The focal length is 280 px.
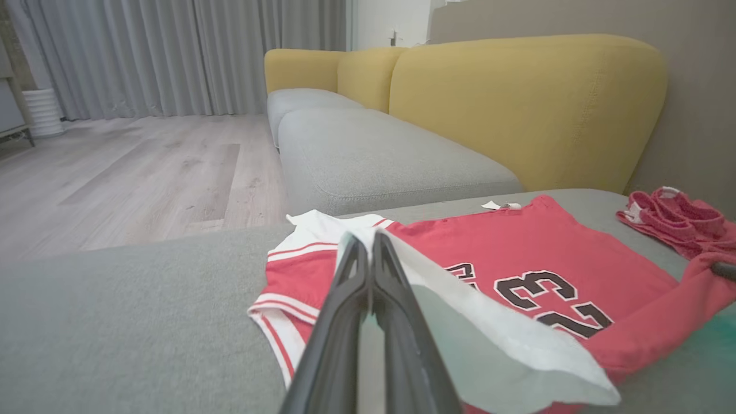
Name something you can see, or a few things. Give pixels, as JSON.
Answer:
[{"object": "sleeve", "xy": [489, 339]}]

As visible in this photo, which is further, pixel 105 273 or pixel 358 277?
pixel 105 273

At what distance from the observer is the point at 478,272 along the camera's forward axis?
0.938 feet

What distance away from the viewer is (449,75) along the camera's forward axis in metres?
1.046

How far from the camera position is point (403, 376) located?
6.0 centimetres

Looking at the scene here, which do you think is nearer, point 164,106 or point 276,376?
point 276,376

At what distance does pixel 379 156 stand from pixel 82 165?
1.944m

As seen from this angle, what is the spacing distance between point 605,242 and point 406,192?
0.352m

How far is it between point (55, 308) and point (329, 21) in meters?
3.642

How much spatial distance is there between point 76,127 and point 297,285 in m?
3.577

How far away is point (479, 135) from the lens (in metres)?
0.920

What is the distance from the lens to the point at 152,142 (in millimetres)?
2096

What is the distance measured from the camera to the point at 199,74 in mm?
2934

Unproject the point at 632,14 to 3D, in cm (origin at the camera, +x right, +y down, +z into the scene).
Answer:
(72.9, -56.5, 72.2)

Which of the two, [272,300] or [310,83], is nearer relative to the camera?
[272,300]

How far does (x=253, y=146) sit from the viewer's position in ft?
6.752

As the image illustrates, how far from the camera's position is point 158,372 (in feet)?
0.622

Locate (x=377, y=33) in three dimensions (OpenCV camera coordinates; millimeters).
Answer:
(80, -1588, 2369)
